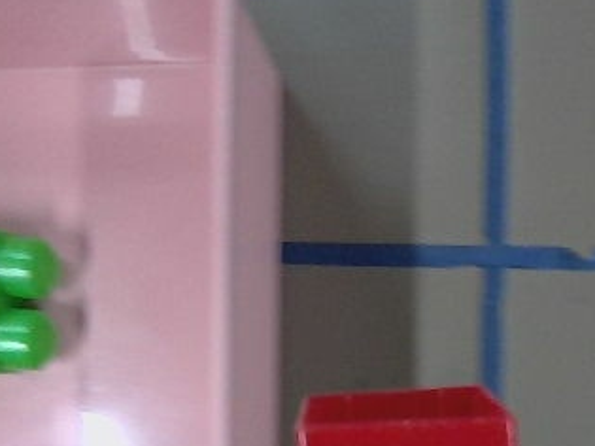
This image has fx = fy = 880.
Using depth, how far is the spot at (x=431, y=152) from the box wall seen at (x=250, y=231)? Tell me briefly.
3.8 inches
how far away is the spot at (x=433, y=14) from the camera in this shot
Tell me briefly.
15.3 inches, roughly.
